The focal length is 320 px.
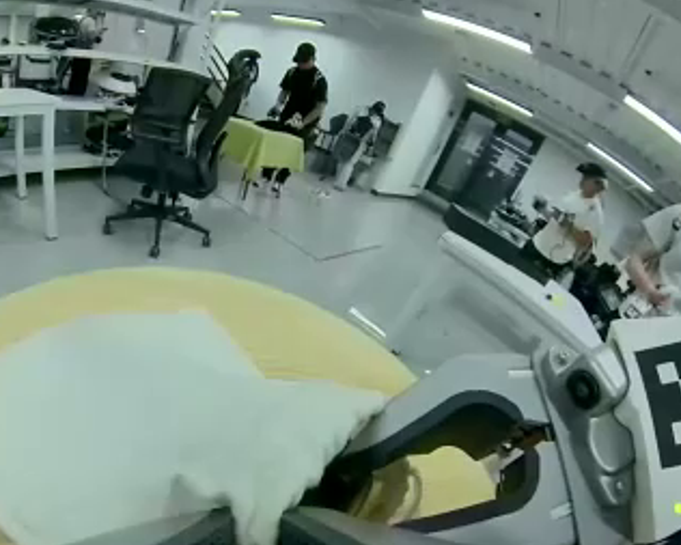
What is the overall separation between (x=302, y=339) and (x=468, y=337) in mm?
852

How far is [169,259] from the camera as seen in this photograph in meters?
1.747

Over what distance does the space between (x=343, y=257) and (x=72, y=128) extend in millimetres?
2789

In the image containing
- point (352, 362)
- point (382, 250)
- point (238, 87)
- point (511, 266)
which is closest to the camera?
point (352, 362)

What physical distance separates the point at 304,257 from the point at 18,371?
95.08 inches

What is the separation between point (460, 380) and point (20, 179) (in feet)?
8.897

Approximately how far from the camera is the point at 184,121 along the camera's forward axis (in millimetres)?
2169

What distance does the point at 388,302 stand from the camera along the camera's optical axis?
2563mm

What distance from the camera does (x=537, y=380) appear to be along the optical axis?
159 millimetres

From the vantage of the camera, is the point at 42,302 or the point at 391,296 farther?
the point at 391,296

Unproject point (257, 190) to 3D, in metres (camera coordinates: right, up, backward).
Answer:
(-0.879, 0.928, -3.599)

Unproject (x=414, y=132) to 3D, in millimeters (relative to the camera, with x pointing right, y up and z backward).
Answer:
(1407, 2571, -6206)

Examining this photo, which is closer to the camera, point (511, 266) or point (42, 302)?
point (42, 302)

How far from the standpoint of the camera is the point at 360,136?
206.29 inches

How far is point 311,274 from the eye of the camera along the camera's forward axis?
7.791ft

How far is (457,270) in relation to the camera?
0.997 m

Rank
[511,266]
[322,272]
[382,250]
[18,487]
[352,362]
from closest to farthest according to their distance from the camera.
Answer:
[18,487], [352,362], [511,266], [322,272], [382,250]

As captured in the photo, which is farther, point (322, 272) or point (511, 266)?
point (322, 272)

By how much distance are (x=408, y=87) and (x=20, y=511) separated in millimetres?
6653

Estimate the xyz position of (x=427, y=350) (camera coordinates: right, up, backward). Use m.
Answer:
(0.287, -0.240, -1.058)

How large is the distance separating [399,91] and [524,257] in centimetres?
549.3

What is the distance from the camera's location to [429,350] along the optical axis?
3.466 feet

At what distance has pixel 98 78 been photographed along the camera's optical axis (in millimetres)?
2104
